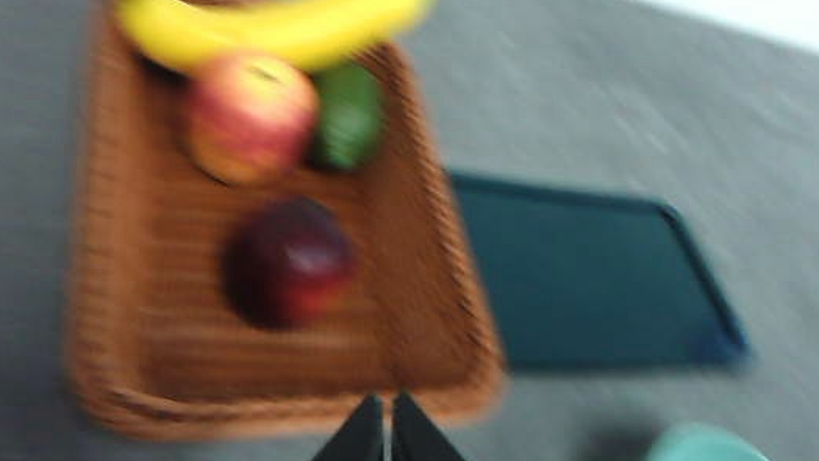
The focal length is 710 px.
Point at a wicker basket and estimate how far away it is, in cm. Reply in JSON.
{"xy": [166, 364], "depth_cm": 33.7}
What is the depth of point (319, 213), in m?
0.353
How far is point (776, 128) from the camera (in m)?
0.818
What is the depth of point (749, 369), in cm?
53.3
